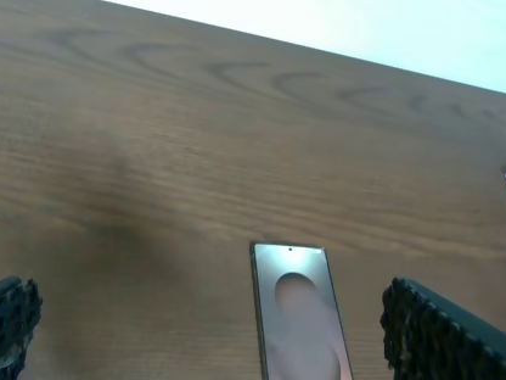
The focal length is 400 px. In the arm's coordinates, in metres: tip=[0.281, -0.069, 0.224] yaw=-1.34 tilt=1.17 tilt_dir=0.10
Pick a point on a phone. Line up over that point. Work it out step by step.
Phone: pixel (303, 353)
Where the gripper would land: below the picture
Offset right in the picture ≈ 0.150 m
Offset up in the picture ≈ 0.052 m
Picture right, in the arm's axes = (cos(yaw), sin(yaw)) = (cos(-1.34), sin(-1.34)) = (0.229, -0.973)
Picture up, in the arm's axes = (-sin(yaw), cos(yaw)) = (0.973, 0.229)
Move = offset right * picture right + offset up * picture up = 0.150 * (0.229, -0.973) + 0.052 * (0.973, 0.229) = (0.085, -0.134) m
Target = tip + move = (0.281, -0.069) + (0.085, -0.134) = (0.366, -0.203) m
Distance to move = sqrt(0.085^2 + (-0.134)^2) = 0.159 m
Lined up before the move (within 0.02 m)? 0.159 >= 0.02, so no
